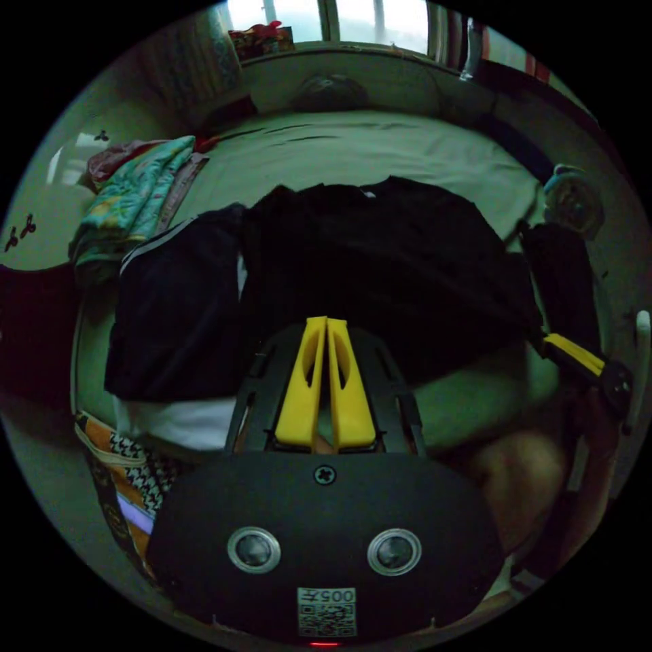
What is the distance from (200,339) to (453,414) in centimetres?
35.3

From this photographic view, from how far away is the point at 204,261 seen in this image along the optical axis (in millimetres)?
220

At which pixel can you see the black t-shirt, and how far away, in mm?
(380, 265), 267 mm

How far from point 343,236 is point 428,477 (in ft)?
1.007

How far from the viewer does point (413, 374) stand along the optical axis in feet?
0.761

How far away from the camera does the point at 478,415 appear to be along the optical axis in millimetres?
210

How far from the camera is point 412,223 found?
0.942 feet

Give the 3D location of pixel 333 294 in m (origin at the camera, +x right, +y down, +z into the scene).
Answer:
(0.005, -0.052, 0.261)

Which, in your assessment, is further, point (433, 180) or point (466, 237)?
point (433, 180)

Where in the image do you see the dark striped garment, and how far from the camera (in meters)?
[173,306], 0.208 meters

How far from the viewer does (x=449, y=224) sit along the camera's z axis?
0.285 m

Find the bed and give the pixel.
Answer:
(380,145)

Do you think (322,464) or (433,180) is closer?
(322,464)

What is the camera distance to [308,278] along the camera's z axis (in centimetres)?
26.5

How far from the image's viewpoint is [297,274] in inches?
10.46

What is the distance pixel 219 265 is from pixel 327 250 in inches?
6.23

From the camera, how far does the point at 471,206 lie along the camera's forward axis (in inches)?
11.62

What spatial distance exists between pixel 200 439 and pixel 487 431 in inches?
16.71

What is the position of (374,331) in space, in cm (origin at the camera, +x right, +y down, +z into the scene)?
(6.0, -0.1, 24.8)

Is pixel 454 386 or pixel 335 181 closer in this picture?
pixel 454 386
